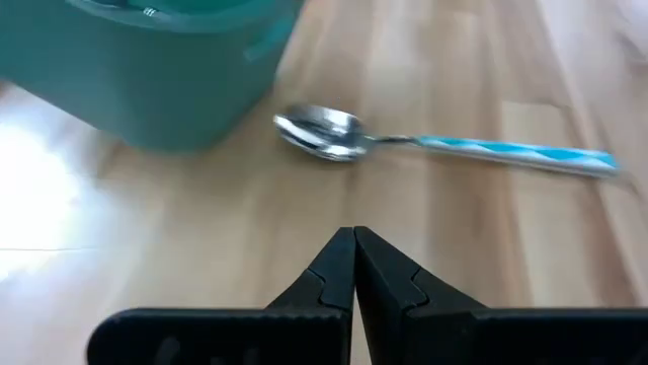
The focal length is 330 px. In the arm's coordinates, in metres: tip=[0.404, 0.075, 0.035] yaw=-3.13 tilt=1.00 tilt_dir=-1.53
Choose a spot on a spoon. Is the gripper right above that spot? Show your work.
Spoon: at (435, 147)
Where the gripper would land: (354, 290)
Offset right in the picture ≈ 0.050 m
Offset up in the picture ≈ 0.078 m
Picture right, in the arm's axes = (cos(yaw), sin(yaw)) = (cos(-3.13), sin(-3.13)) = (-1.000, -0.012)
Picture up, in the arm's axes = (-sin(yaw), cos(yaw)) = (0.012, -1.000)
Move = offset right × picture right + offset up × picture up = 0.050 × (-1.000, -0.012) + 0.078 × (0.012, -1.000) = (-0.049, -0.079) m
New position = tip + move = (0.404, 0.075) + (-0.049, -0.079) = (0.355, -0.004) m
Distance to move = √((-0.049)² + (-0.079)²) = 0.093 m
Lined up (within 0.02 m)? 0.093 ≥ 0.02, so no
